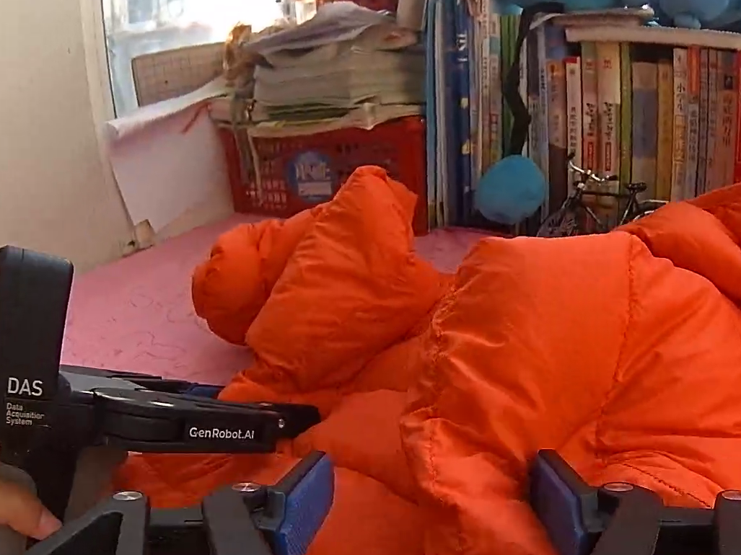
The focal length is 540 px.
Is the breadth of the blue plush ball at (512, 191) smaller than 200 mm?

Yes

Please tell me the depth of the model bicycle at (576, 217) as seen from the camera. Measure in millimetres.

It's 517 mm away.

